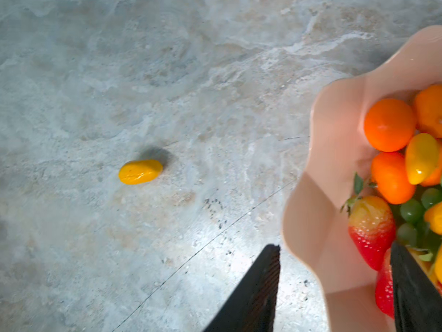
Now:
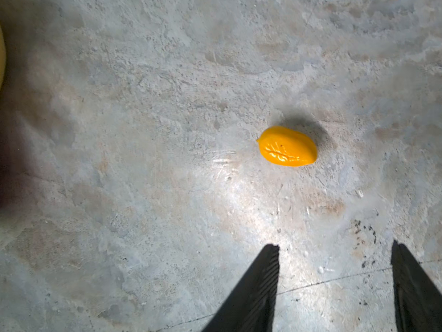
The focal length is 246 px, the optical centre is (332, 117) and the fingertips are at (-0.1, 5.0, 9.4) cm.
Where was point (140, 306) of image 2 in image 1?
out of view
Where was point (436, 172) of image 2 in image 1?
[243, 146]
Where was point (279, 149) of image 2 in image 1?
[130, 173]
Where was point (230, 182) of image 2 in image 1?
[119, 212]
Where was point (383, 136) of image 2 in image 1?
[204, 138]
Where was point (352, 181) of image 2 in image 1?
[195, 175]
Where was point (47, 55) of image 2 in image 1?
out of view
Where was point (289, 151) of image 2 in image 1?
[136, 171]
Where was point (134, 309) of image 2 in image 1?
out of view
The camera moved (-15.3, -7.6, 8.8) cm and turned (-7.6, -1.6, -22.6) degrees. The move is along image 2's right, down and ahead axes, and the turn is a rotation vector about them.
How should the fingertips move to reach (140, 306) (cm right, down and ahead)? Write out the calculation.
Same point in image 1: out of view, so can't triangulate
Estimated depth ≈ 18.5 cm
Right of the camera ≈ -14.6 cm
Down from the camera ≈ 13.4 cm
Offset = (right, down, depth) − fingertips = (-14.6, 13.4, 18.5) − (-0.1, 5.0, 9.4) = (-14.5, 8.4, 9.1) cm
Between the fingers? no
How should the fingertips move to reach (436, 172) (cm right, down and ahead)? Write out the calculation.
Same point in image 1: (243, 146)
Lens distortion: small
Corrected for the turn = (243, 146) rotated by (7.6, 1.6, 22.6) degrees = (252, 79)
Disparity in x = 252 − 436 = -184 px
Pixels from centre = 252 − 332 = -80 px
Depth = (focal length × move right − pixels from centre × move ahead) / disparity = (246 × (-15.3) − (-80) × 8.8) / (-184) = (-3763.8 − (-704)) / (-184) = -3059.8 / (-184) = 16.6 cm
Right of the camera ≈ 7.0 cm
Down from the camera ≈ 3.5 cm
Offset = (right, down, depth) − fingertips = (7.0, 3.5, 16.6) − (-0.1, 5.0, 9.4) = (7.1, -1.5, 7.2) cm
Between the fingers? no
